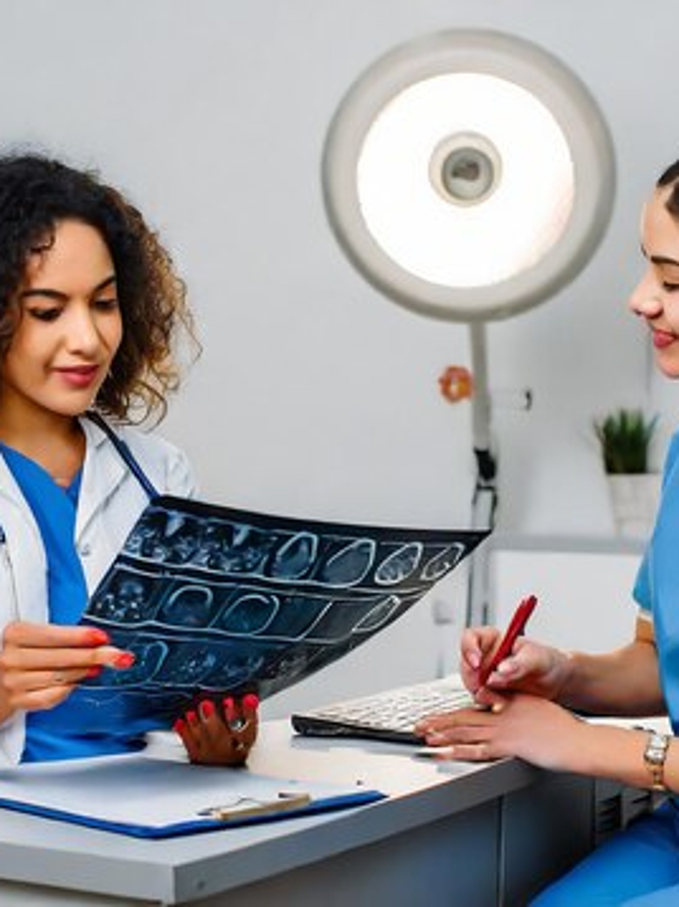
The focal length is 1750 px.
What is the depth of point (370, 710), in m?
1.62
